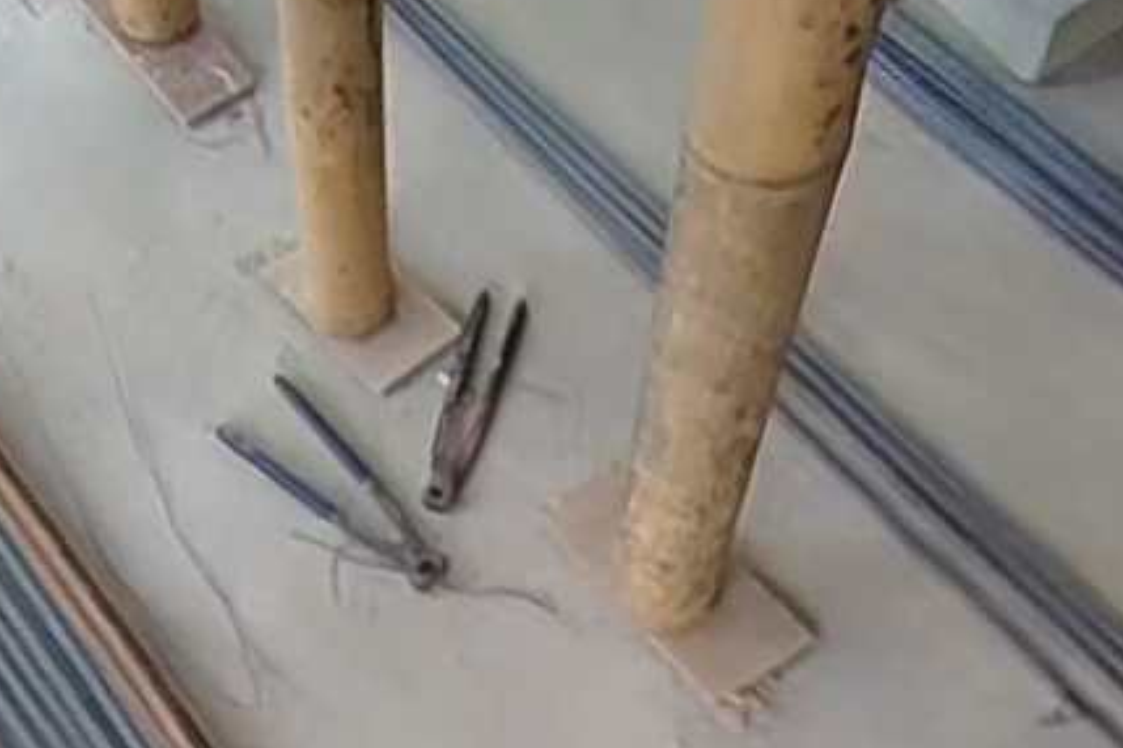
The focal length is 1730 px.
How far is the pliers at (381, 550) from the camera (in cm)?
153.8
